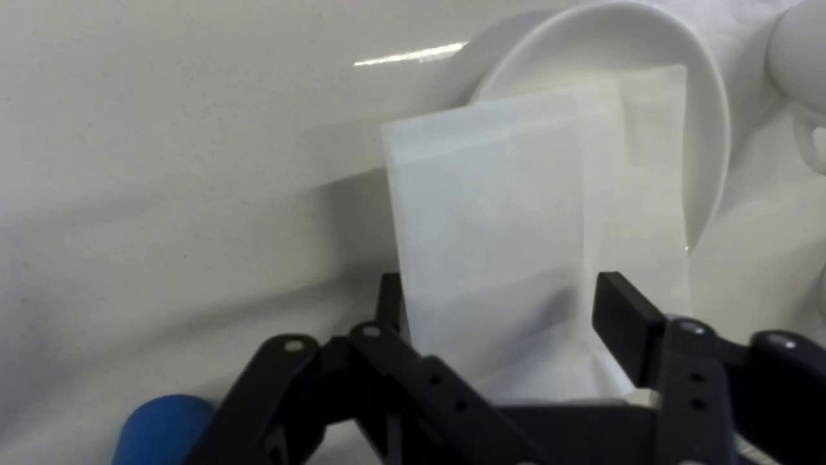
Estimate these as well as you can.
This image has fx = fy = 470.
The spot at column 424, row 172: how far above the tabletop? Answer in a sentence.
Measured up from the tabletop, the spot at column 424, row 172 is at 2.0 centimetres.
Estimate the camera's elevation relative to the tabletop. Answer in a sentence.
The camera is 14.9 centimetres above the tabletop.
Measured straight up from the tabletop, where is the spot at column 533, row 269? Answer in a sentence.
Relative to the tabletop, the height of the spot at column 533, row 269 is 1.7 centimetres.
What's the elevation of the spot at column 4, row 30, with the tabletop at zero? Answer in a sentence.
Relative to the tabletop, the height of the spot at column 4, row 30 is 0.0 centimetres.
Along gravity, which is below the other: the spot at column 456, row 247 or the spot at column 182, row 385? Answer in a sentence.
The one that's lower is the spot at column 182, row 385.
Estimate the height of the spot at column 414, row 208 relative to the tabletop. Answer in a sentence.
Relative to the tabletop, the height of the spot at column 414, row 208 is 2.0 centimetres.
